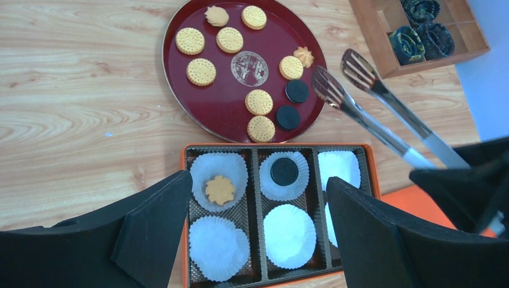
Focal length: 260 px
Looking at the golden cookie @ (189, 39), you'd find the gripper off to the right in this shot.
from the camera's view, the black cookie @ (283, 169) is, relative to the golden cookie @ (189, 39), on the right.
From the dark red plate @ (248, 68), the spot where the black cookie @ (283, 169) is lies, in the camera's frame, 6.0 centimetres right, 17.9 centimetres down and 3.6 centimetres back.
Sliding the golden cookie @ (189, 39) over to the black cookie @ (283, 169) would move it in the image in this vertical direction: down.
